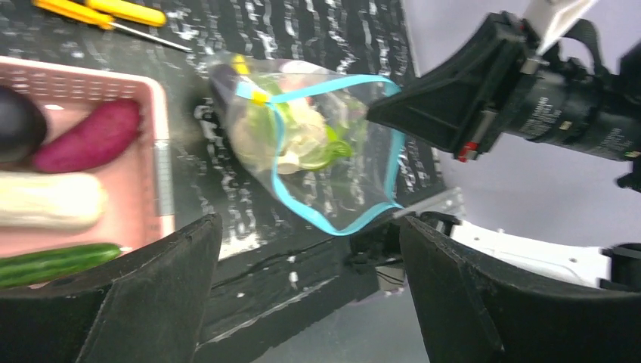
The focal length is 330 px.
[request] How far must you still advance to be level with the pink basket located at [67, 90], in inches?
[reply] 7.9 inches
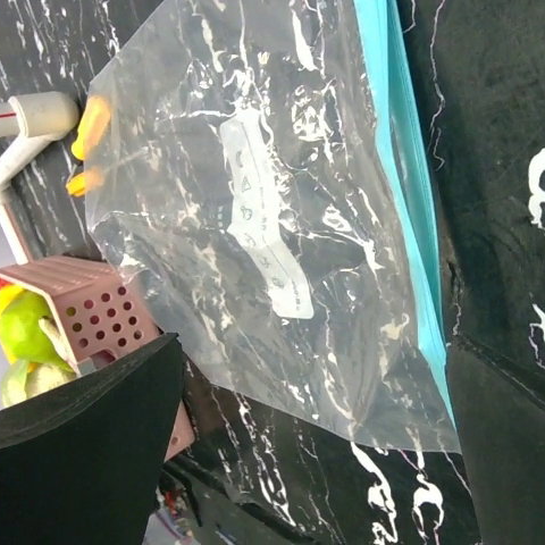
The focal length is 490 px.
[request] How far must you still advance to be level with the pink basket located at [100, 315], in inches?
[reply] 6.7 inches
